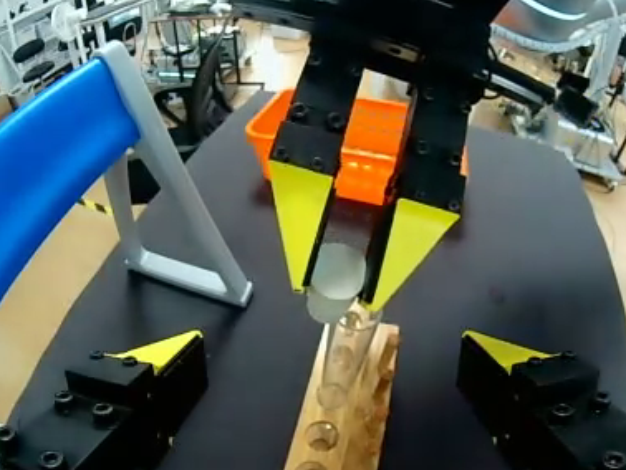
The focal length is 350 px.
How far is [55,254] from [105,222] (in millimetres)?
315

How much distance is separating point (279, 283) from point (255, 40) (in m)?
3.68

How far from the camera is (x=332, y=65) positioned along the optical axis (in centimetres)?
11.2

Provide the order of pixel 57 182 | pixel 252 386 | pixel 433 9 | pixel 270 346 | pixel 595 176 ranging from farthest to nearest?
pixel 595 176
pixel 270 346
pixel 252 386
pixel 57 182
pixel 433 9

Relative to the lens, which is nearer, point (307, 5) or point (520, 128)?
point (307, 5)

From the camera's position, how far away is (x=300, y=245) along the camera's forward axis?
104 millimetres

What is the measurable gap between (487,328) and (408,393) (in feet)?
0.39

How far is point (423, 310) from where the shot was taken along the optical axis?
1.193 ft

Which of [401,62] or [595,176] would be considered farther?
[595,176]

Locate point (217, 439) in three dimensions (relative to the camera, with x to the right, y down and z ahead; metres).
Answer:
(-0.087, 0.186, 0.272)

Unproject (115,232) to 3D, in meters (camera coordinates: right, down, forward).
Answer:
(-0.943, 0.003, 1.489)

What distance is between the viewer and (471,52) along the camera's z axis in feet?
0.35

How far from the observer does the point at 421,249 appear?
0.343ft

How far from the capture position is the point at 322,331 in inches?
13.78

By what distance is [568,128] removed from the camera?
5.133ft

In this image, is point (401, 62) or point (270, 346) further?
point (270, 346)

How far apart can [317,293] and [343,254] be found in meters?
0.02

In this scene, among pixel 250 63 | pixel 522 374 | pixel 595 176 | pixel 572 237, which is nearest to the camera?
pixel 522 374

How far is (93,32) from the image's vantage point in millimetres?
2271

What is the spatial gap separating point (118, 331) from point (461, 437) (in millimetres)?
366

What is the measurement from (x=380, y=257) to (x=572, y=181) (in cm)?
62.7

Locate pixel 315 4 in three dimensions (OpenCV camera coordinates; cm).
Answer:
(0.0, -8.2, 10.6)

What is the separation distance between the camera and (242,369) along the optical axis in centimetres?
32.1
